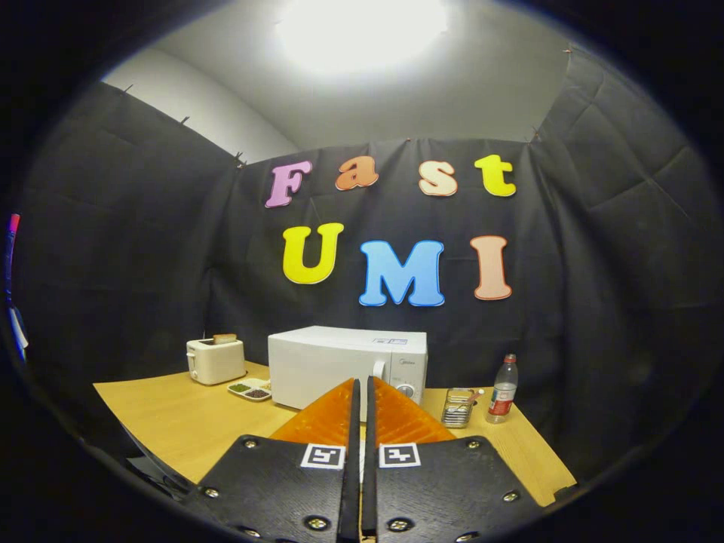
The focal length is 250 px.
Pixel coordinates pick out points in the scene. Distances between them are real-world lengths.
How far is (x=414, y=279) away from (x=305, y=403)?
648 mm

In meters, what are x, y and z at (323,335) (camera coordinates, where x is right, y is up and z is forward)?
(-0.107, -0.205, 0.662)

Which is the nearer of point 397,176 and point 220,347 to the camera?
point 220,347

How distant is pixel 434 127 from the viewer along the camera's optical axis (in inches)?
84.40

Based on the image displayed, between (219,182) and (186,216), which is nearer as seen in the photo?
(186,216)

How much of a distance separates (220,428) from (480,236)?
1.145 meters

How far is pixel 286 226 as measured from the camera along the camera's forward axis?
117.2 cm

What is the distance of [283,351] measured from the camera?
1.838ft

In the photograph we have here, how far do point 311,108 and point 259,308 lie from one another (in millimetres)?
2384

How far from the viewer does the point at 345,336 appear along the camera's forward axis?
0.654 meters

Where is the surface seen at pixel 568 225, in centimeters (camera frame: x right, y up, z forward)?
(85.4, 23.6, 74.8)

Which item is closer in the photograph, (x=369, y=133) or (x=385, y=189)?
(x=385, y=189)

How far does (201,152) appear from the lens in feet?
3.621

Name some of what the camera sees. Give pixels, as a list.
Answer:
- wooden table [180, 418]

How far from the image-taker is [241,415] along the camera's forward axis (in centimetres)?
48.1

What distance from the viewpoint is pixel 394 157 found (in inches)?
44.96

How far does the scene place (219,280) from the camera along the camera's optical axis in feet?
3.870

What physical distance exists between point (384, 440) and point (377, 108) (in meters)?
2.791
